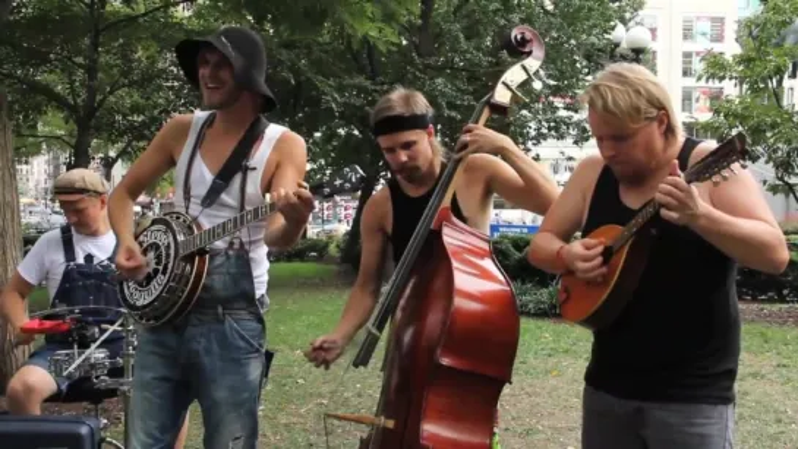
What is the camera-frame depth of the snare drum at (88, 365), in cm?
403.5
